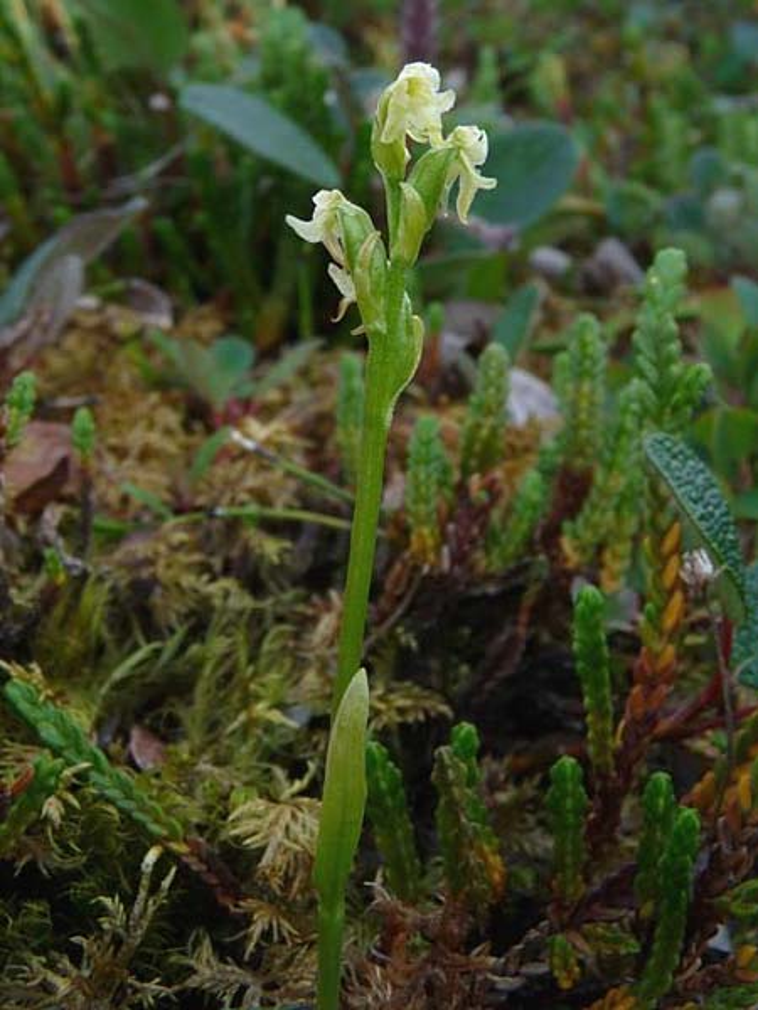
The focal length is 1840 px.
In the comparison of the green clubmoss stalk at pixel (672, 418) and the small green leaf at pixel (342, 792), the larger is the green clubmoss stalk.
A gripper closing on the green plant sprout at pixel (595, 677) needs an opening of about 0.4 cm.
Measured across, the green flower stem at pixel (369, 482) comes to 0.3 cm.
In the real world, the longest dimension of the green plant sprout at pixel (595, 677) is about 2.5 cm.
